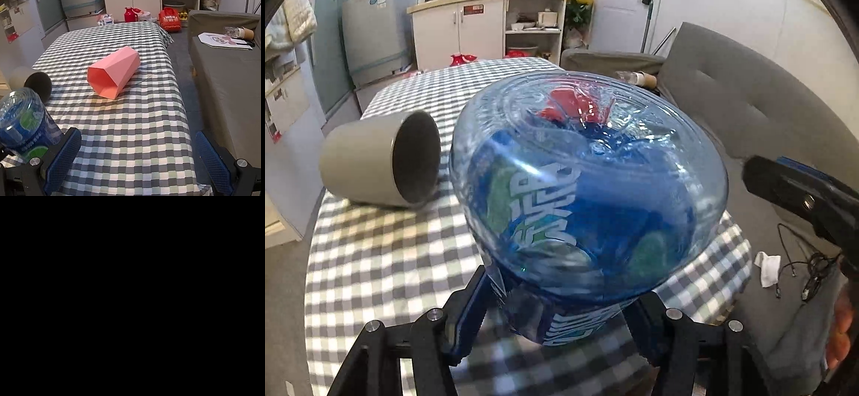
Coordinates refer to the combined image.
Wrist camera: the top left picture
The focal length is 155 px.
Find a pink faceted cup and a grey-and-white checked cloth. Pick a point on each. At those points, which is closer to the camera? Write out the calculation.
Pink faceted cup: pixel (114, 74), depth: about 23.9 cm
Grey-and-white checked cloth: pixel (126, 131), depth: about 21.4 cm
Compare the depths: 21.4 < 23.9
Closer to the camera: grey-and-white checked cloth
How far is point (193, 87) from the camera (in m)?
1.02
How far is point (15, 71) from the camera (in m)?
0.25
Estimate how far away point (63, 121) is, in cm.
23.6
